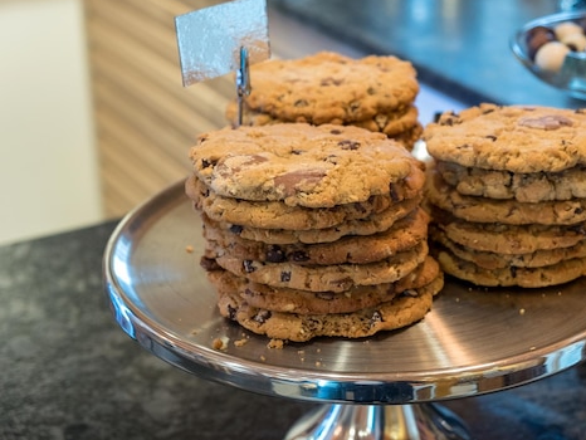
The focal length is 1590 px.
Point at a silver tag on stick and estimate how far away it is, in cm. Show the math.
Position in the image: (224, 42)
Opposite edges: (181, 74), (265, 9)
Span in the image = sqrt((265 - 181)**2 + (74 - 9)**2) = 106 px
Physical span ~ 5.6 cm
Distance = focal length * physical span / span in the image = 1590 * 5.6 / 106 = 84.0 cm
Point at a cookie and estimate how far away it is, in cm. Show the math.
Position in the image: (291, 213)
Opposite edges: (195, 208), (419, 192)
Span in the image = sqrt((419 - 195)**2 + (208 - 192)**2) = 225 px
Physical span ~ 10.5 cm
Distance = focal length * physical span / span in the image = 1590 * 10.5 / 225 = 74.2 cm
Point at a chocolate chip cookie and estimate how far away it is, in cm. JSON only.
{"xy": [525, 138], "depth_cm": 80.9}
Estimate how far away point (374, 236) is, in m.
0.76
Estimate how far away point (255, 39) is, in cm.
85.1
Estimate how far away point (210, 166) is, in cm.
76.7
